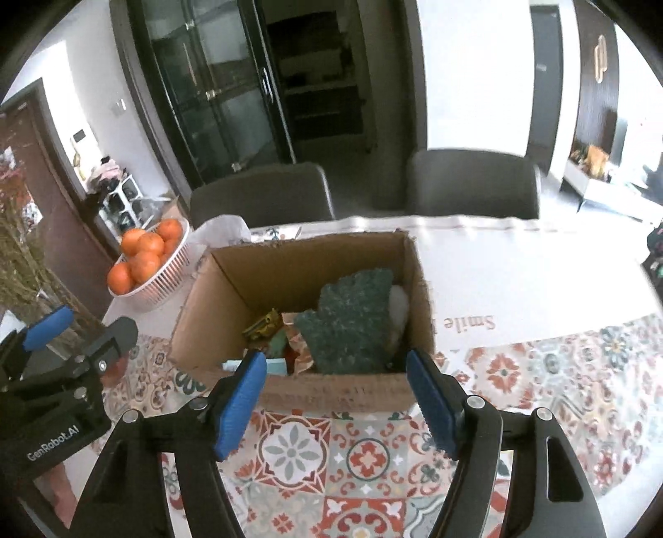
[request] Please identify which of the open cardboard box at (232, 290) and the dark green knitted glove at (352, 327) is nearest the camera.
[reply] The dark green knitted glove is nearer the lens.
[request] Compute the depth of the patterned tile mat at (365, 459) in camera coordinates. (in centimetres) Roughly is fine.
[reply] Roughly 24 centimetres.
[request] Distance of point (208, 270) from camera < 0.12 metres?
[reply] no
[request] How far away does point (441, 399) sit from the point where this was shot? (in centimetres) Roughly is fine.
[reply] The depth is 8 centimetres.
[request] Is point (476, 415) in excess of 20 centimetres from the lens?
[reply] no
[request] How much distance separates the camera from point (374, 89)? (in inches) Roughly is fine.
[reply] Looks like 42 inches.
